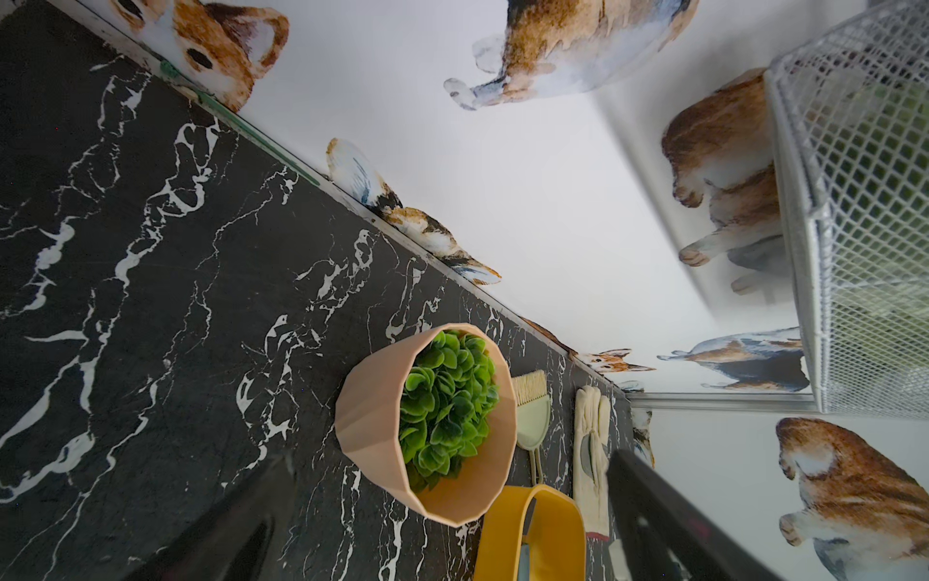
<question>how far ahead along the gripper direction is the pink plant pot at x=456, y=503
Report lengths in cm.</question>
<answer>Looking down the gripper's axis, the fingertips are behind the pink plant pot at x=456, y=503 by 9.2 centimetres.</answer>
